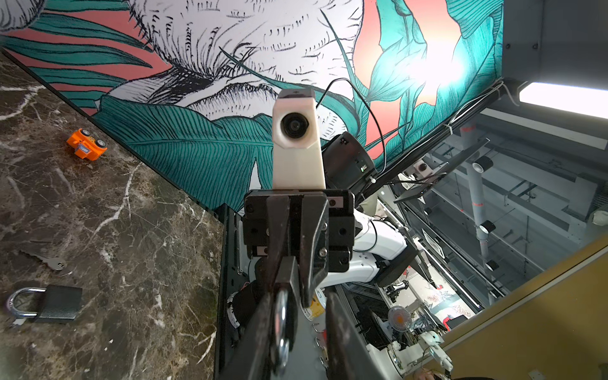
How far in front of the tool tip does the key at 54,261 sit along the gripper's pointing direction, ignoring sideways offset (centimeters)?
11.7
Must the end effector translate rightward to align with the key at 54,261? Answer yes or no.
no
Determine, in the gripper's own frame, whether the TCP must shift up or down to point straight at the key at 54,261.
down
